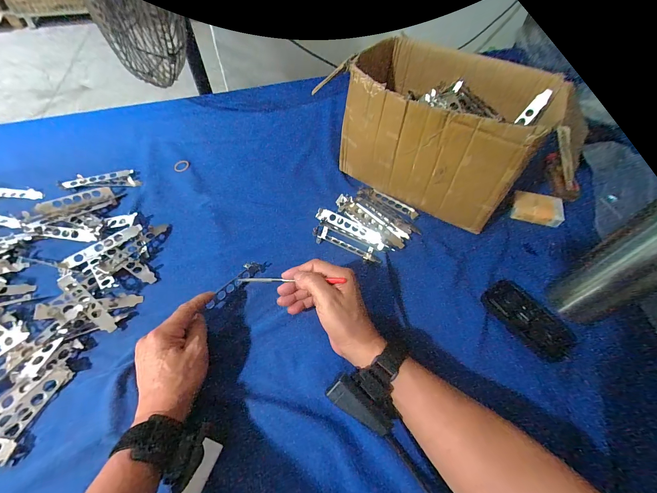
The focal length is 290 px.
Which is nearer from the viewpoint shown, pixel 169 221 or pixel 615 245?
pixel 615 245

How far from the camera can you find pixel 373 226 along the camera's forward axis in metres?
0.485

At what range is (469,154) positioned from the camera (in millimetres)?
393

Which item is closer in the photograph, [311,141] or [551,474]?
[551,474]

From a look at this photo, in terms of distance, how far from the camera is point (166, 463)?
26.6cm

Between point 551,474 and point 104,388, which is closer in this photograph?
point 551,474

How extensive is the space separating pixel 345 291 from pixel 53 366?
1.211 ft

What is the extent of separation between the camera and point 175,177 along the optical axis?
575 mm

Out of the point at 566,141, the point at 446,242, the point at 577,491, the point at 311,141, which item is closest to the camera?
the point at 577,491

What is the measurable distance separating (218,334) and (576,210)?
67.9 cm

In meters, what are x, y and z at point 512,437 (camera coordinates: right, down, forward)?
(0.166, 0.173, 0.260)

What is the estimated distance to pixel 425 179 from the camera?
0.460 metres

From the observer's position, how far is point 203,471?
10.83 inches

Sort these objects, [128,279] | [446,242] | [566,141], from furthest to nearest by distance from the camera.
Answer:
[446,242]
[128,279]
[566,141]

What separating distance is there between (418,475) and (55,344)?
45.2 centimetres

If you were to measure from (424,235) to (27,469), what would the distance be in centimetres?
57.0

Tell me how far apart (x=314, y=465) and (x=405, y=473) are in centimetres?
9.5

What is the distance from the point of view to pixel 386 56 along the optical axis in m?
0.547

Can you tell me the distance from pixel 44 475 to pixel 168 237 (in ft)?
1.027

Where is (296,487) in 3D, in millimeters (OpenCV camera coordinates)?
(-33, 252, 298)

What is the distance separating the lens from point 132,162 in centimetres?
60.3

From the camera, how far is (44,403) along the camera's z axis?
0.330 metres

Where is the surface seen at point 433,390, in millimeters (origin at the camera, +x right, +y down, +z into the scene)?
(106, 146, 291)
